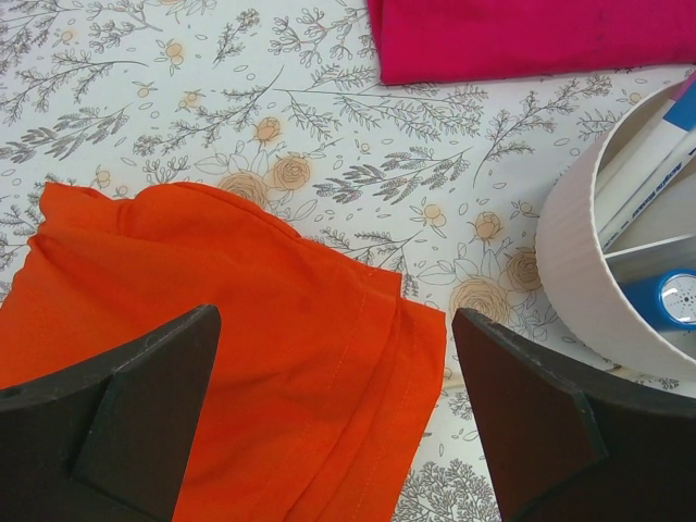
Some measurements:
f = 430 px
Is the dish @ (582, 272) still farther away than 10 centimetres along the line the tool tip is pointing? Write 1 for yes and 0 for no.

0

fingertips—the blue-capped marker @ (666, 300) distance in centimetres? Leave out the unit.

15.1

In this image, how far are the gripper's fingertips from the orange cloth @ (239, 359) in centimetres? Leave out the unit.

10.7

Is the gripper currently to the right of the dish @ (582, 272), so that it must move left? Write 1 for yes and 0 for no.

0

